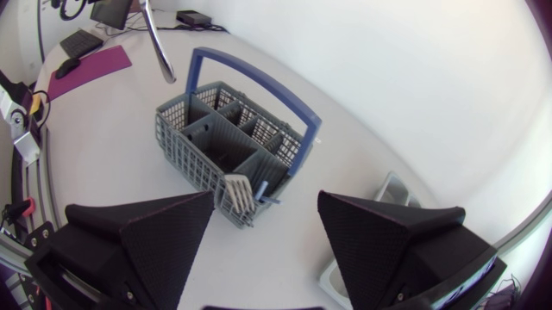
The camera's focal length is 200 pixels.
Pixel (189, 116) has a depth from the camera of 342 millimetres.
From where the picture was taken, pixel (247, 40) is about 867 millimetres away.
The estimated distance from pixel (240, 11) to pixel (215, 103) is 734 millimetres.
Judging by eye, pixel (344, 127) is 616 millimetres from the camera.
The distance from the camera to pixel (201, 76) comes out to 568 millimetres.
Relative to the camera, pixel (111, 75) sits at a depth of 450 millimetres.
From where the picture was taken, pixel (240, 11) is about 816 millimetres away.
The camera depth at pixel (215, 103) is 380 millimetres.
